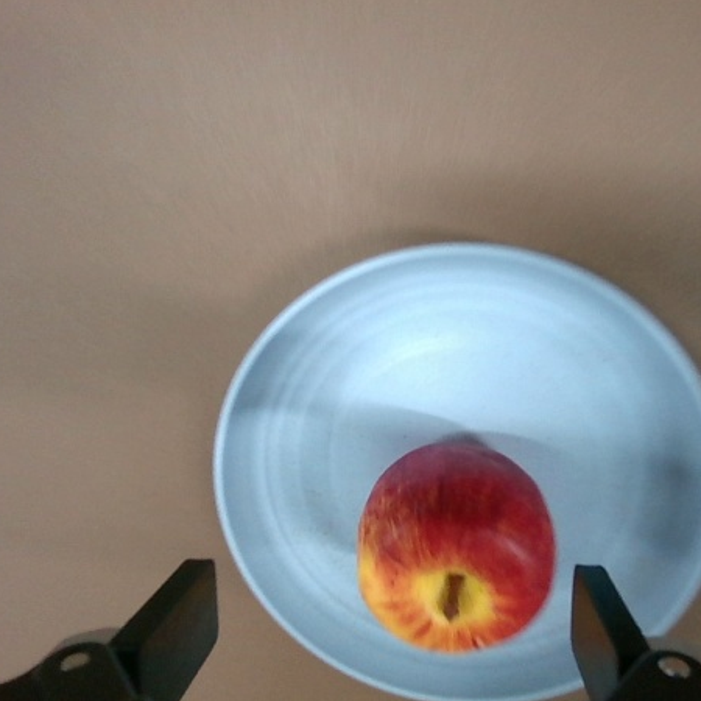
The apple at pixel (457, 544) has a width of 7 centimeters.
